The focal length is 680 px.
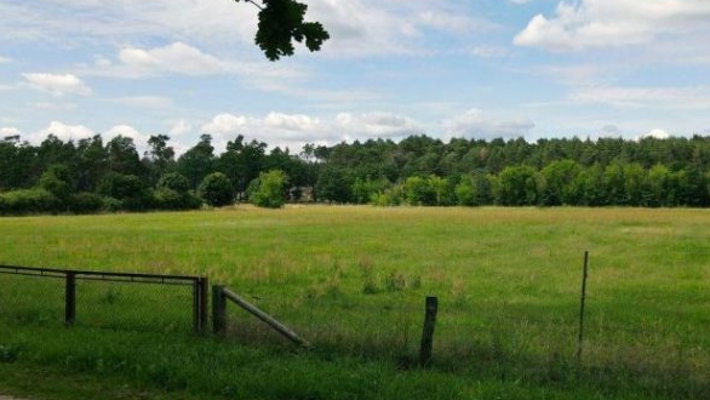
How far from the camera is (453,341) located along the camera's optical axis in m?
10.7

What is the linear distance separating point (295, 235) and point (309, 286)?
1055 inches

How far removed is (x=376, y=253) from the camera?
35396 millimetres

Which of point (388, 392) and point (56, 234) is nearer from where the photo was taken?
point (388, 392)

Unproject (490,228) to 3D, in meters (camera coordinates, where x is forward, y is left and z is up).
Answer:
(56.75, -11.48, -2.43)

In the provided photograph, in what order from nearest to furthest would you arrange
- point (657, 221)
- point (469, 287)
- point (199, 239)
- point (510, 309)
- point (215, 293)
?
point (215, 293) → point (510, 309) → point (469, 287) → point (199, 239) → point (657, 221)

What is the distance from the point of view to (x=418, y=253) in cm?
3539

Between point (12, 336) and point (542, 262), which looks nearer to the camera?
point (12, 336)

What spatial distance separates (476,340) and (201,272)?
1708cm

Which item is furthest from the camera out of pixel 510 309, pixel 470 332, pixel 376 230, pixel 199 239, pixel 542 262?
pixel 376 230

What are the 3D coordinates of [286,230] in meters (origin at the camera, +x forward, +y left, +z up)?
(54.40, 5.40, -2.47)

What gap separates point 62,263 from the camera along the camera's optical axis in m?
29.8

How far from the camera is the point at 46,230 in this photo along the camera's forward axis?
5383cm

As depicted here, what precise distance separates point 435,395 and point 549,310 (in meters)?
10.9

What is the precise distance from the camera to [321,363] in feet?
30.3

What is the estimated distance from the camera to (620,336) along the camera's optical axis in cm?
1374

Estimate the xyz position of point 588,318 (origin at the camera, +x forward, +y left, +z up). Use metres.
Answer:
(16.53, -5.82, -2.96)

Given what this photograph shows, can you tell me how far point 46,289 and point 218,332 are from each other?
260 inches

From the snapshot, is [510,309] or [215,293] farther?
[510,309]

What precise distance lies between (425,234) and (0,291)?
37.0 m

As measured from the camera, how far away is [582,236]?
46.8m

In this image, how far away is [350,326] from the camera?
12271 mm

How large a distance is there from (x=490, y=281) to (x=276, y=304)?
385 inches
